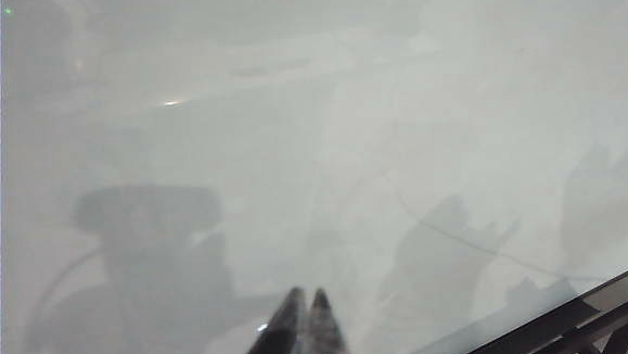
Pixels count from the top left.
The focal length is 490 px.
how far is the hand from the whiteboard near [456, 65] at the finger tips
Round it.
30 centimetres
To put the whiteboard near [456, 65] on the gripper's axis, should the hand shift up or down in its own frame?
down
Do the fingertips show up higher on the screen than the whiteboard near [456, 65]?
no
